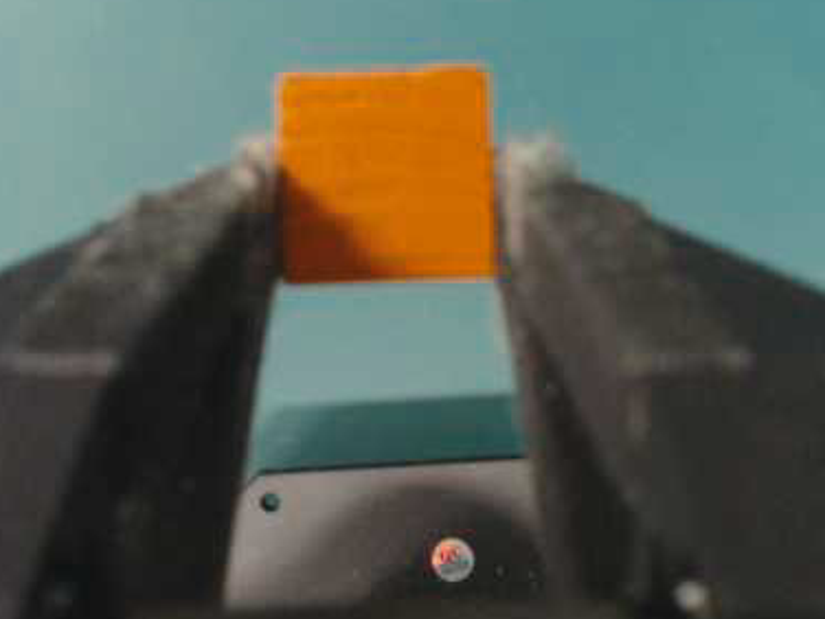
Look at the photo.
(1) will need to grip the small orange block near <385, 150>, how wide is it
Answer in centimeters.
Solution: 2.0 centimeters.
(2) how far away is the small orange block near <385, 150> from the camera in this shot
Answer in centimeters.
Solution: 13.4 centimeters.
